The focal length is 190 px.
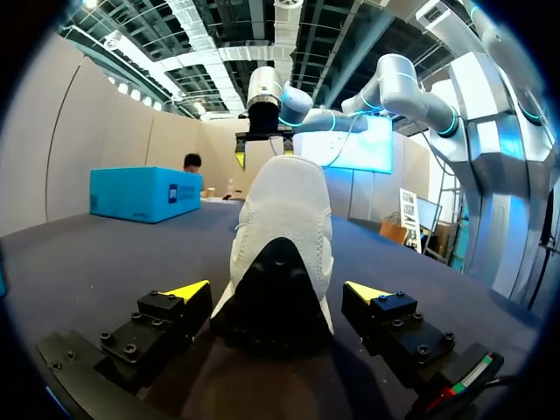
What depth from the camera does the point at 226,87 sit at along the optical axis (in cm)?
393.3

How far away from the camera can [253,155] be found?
2405mm

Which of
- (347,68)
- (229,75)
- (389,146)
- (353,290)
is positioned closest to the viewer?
(353,290)

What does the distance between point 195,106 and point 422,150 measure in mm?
5972

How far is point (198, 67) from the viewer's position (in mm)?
3503

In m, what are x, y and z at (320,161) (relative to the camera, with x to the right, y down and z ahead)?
(0.472, -0.592, 1.976)

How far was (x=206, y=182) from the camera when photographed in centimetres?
253.2

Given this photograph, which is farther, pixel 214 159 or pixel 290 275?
pixel 214 159

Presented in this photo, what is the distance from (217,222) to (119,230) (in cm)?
27.3

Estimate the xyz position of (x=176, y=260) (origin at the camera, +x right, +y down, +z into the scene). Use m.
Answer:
(-0.140, 0.063, 0.222)

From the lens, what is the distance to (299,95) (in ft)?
1.58

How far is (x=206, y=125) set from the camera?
8.033 feet

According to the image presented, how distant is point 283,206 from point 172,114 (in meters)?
2.83

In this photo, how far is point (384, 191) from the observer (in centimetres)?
209.2

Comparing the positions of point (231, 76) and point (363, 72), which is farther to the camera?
point (231, 76)

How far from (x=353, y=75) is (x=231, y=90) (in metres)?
3.24

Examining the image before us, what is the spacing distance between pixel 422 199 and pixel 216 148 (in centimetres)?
303.1

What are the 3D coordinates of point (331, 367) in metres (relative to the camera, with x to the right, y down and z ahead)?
(0.034, 0.099, 0.086)

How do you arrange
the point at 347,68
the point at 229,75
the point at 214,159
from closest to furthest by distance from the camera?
the point at 214,159 → the point at 347,68 → the point at 229,75

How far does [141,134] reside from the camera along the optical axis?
66.88 inches

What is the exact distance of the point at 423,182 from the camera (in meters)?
2.26

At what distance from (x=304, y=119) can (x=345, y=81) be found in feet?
14.58

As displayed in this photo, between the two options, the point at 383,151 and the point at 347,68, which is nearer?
the point at 383,151
